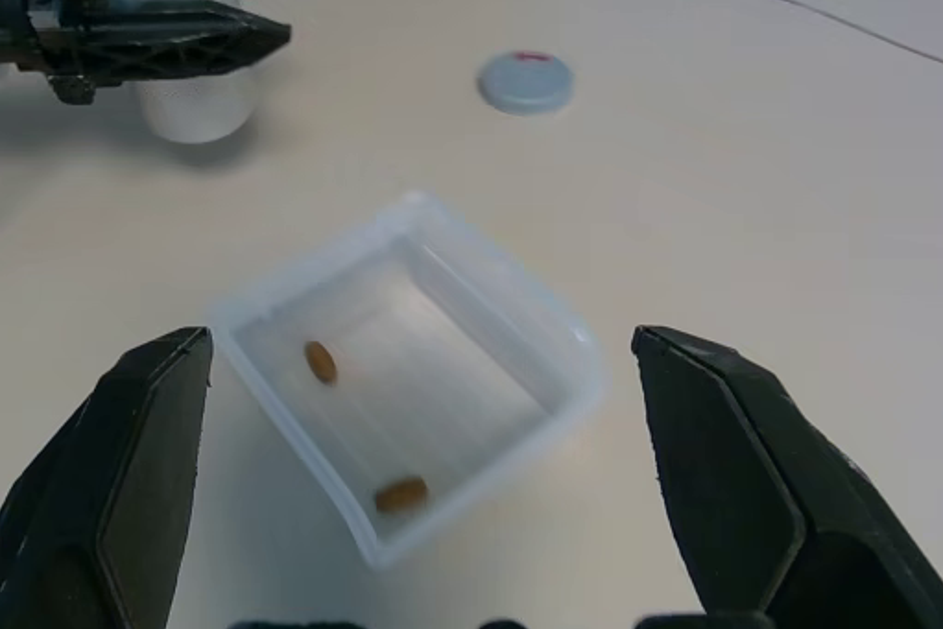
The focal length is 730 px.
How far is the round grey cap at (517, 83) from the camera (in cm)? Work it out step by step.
Real size ≈ 5.1 cm
Edges: (477, 83), (572, 83)
Size in pixels = 572 − 477 = 95 px
Distance from the camera = focal length × real size ÷ size in pixels = 730 × 5.1 ÷ 95 = 39.2 cm
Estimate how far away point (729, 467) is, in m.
0.092
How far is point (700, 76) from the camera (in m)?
0.393
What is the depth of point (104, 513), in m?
0.078
